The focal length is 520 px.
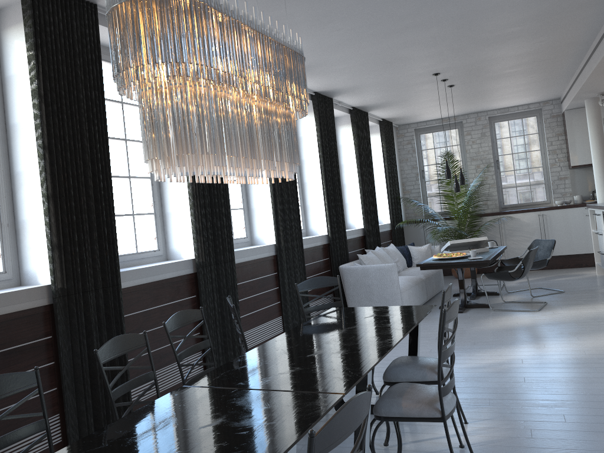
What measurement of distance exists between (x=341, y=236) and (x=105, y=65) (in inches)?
170

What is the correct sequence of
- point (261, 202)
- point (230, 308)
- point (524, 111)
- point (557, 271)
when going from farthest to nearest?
point (524, 111), point (557, 271), point (261, 202), point (230, 308)

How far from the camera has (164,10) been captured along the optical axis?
6.28 feet

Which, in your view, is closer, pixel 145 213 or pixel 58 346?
pixel 58 346

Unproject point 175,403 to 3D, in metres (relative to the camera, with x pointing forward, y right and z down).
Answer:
(2.38, -0.58, 0.90)

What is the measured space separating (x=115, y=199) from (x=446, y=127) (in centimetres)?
835

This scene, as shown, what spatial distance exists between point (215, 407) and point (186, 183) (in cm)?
301

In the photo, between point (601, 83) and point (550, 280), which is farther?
point (550, 280)

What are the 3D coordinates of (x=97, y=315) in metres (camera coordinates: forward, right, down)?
(3.80, -1.49, 0.80)

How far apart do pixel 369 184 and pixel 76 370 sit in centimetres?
656

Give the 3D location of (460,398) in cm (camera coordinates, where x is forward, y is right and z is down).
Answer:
(393, 120, 145)

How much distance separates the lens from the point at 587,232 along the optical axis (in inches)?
384

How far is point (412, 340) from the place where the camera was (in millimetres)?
3685

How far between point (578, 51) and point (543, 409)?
5.29 metres

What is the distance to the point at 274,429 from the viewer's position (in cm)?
196

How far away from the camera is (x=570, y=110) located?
9935 millimetres

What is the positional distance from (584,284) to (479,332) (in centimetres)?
334

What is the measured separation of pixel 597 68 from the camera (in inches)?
266

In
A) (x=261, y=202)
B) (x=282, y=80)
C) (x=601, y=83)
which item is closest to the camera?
(x=282, y=80)

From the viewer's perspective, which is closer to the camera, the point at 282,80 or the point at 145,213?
the point at 282,80

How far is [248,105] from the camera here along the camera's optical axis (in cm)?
236

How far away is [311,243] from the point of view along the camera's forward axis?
7.17 meters

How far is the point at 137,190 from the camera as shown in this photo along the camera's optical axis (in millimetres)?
4872
